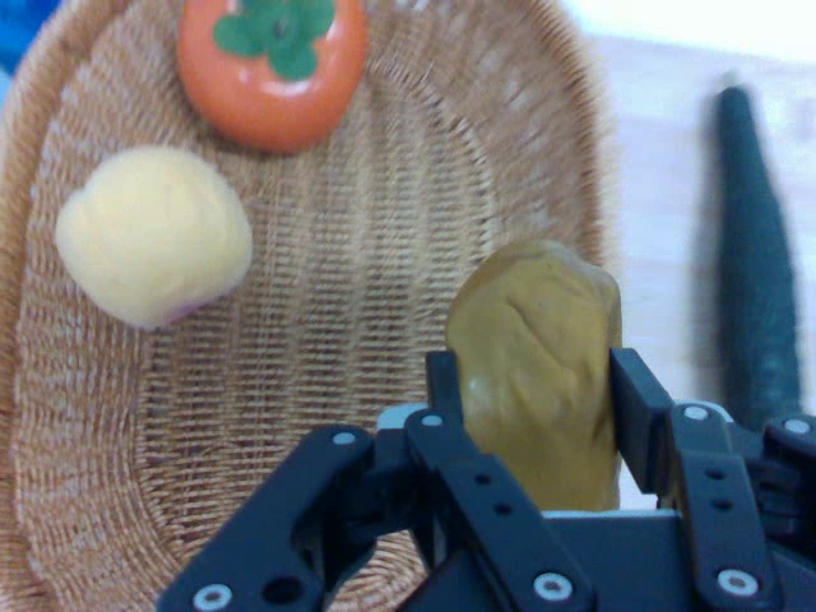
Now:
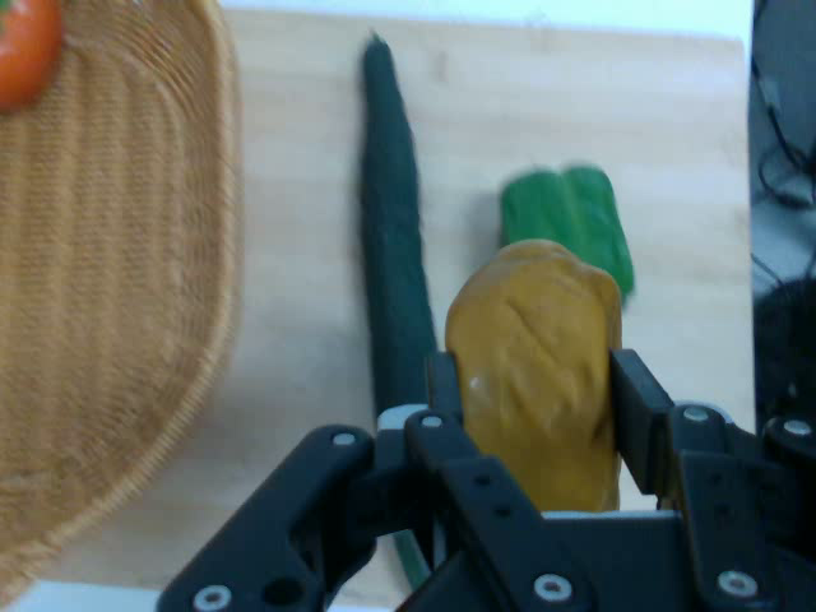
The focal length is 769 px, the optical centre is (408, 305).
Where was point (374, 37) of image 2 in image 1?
[729, 79]
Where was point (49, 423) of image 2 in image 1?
hidden
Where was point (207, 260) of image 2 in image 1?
hidden
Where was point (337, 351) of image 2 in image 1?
hidden
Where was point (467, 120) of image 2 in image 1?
out of view
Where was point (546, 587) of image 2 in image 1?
on the gripper
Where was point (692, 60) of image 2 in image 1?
out of view
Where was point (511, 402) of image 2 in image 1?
moved
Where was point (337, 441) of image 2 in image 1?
on the gripper
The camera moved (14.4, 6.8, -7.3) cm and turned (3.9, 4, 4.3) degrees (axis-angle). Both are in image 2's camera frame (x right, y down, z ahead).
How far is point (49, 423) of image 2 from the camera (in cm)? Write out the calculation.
Match in image 1: hidden, so can't triangulate
Depth by eye ≈ 41.1 cm
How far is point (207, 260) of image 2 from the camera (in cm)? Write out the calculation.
Match in image 1: hidden, so can't triangulate
Depth by eye ≈ 43.1 cm
